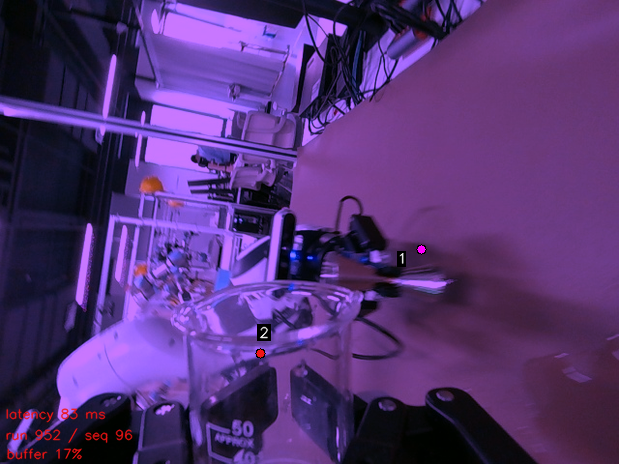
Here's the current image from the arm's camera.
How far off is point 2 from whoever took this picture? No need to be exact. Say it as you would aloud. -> nine centimetres
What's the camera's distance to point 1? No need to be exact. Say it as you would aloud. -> fifty-four centimetres
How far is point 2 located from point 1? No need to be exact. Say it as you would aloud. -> forty-eight centimetres
